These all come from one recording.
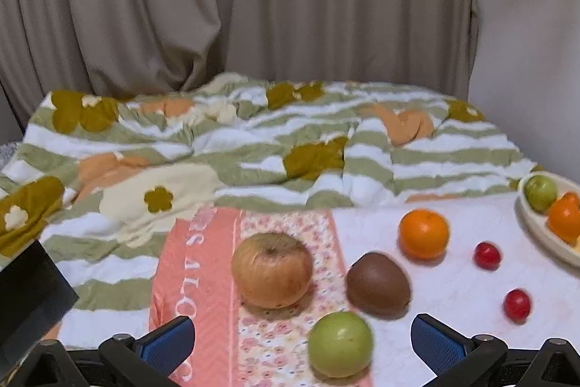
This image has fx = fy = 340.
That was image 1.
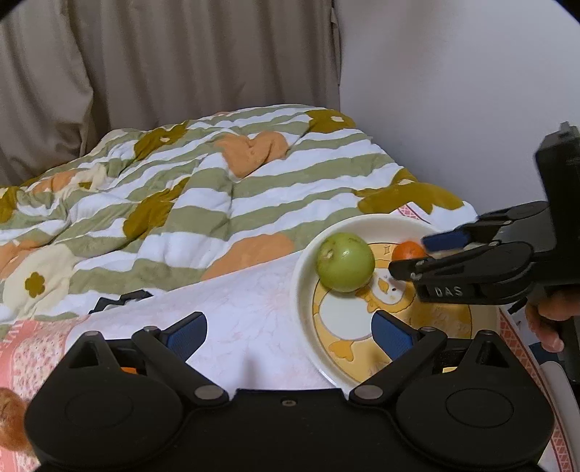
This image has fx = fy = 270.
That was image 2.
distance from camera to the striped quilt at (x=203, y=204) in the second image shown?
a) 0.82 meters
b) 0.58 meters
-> b
